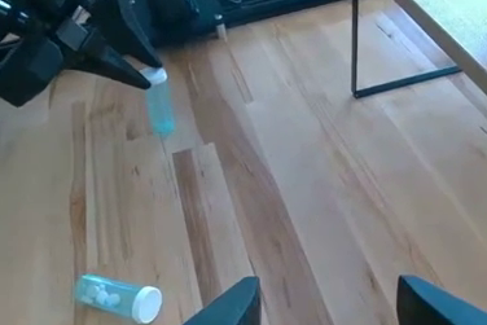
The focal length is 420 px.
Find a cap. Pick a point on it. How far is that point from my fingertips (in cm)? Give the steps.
Where the fingertips would meet: pixel (337, 291), depth ≈ 10.9 cm
Cap: pixel (148, 298), depth ≈ 30.6 cm
Ahead = object depth - fingertip depth = 30.6 - 10.9 = 19.7 cm
Right of the fingertips ≈ -11.9 cm
Down from the fingertips ≈ 3.8 cm
Distance = sqrt(ahead^2 + right^2 + down^2) = sqrt(19.7^2 + (-11.9)^2 + 3.8^2) = 23.3 cm
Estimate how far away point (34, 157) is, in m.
0.444
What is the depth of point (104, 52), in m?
0.345
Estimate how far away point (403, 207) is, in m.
0.362
